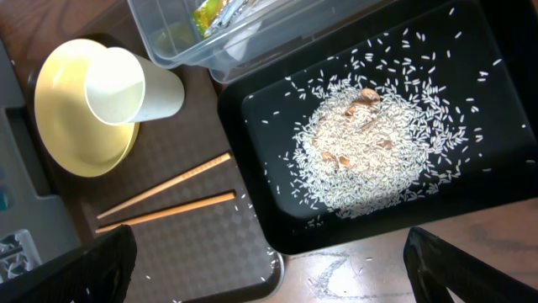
<question>Which vertical edge of the picture, right or left, is nearest to the yellow plate located at (88, 146)?</question>
<answer>left</answer>
<question>Which way should a virtual pan shift the view, right or left, so that the yellow plate located at (88, 146) drifts toward the edge?</question>
<answer>right</answer>
<question>If the left and right halves of the photo were swapped, would the part of the black tray located at (498, 26) end up in the left half?</question>
<answer>yes</answer>
